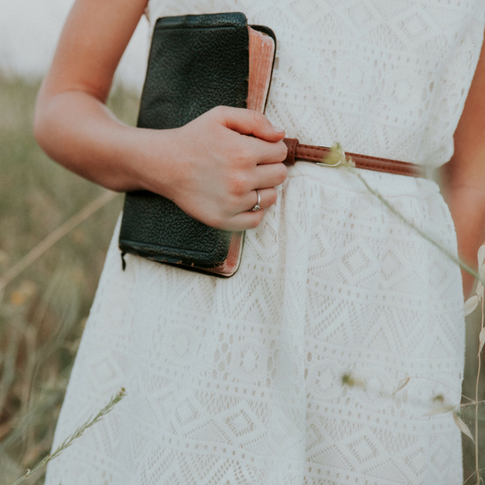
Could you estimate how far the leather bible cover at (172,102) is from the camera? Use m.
0.475

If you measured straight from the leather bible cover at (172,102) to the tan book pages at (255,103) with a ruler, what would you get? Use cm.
7.5

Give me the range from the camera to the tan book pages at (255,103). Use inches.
17.1

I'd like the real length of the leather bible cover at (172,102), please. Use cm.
18.4

